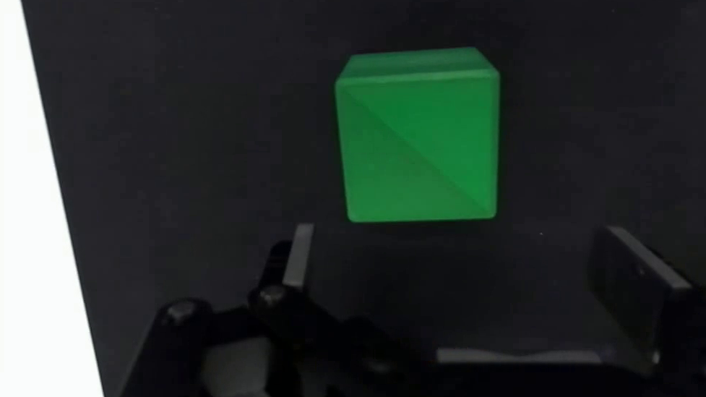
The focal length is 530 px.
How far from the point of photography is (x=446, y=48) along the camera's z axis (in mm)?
210

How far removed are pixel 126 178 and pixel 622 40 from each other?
0.733 feet

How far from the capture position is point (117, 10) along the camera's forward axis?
0.711 ft

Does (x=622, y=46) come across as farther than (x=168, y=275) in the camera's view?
No

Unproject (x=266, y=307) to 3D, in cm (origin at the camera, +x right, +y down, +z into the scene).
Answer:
(-1.9, 2.4, 11.6)

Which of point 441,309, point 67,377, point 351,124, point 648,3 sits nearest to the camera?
point 351,124

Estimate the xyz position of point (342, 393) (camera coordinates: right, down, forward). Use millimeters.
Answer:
(-2, 35, 95)

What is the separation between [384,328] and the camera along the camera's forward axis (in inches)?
10.75

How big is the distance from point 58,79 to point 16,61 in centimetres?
2.1

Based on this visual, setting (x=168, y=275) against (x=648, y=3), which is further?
(x=168, y=275)

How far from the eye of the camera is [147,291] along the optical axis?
279 millimetres

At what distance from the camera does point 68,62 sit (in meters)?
0.23

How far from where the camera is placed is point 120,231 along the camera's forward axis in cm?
26.4

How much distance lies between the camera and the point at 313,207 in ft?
0.81

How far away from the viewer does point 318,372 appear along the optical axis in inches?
3.88

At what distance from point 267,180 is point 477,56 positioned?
0.361ft

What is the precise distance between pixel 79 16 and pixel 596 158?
22.6 centimetres
